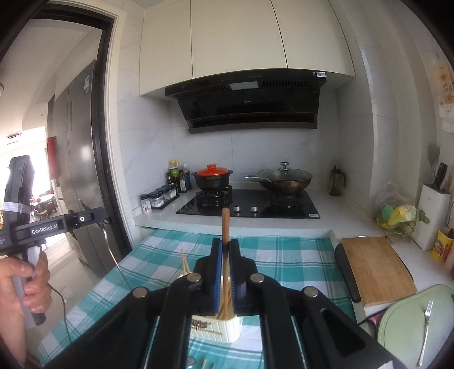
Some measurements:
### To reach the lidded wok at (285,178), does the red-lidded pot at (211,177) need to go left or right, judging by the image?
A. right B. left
A. right

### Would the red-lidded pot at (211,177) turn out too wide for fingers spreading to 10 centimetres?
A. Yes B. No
A. Yes

